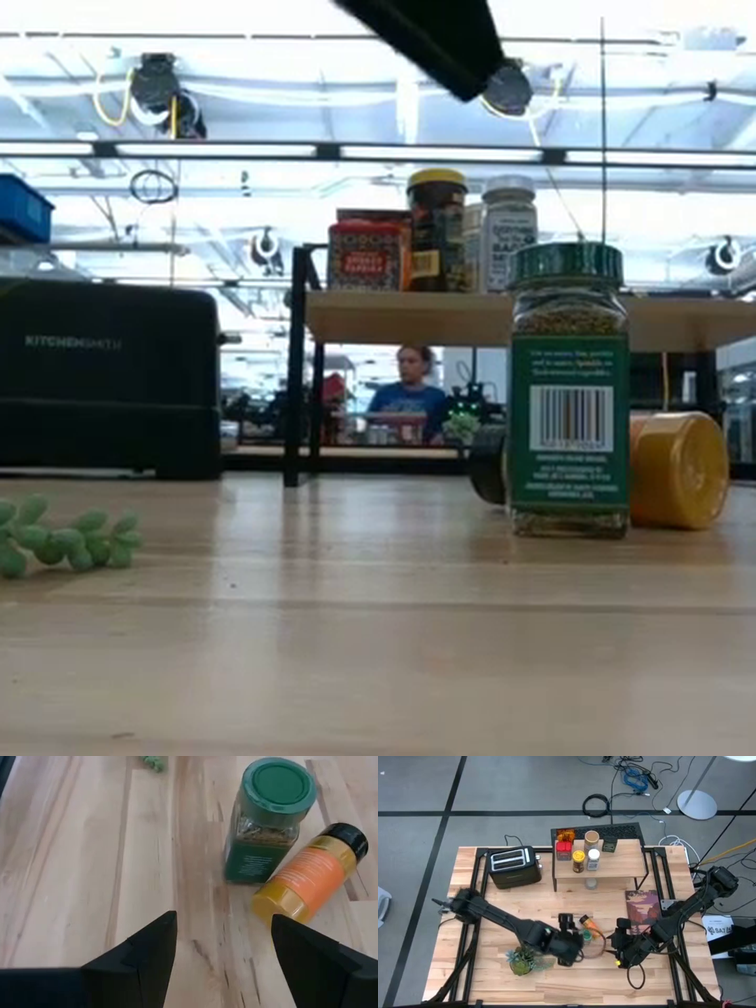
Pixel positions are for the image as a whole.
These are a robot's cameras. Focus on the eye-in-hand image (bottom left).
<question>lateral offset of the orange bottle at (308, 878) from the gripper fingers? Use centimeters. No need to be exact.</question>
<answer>7 right</answer>
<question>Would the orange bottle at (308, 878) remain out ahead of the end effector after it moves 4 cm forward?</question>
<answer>yep</answer>
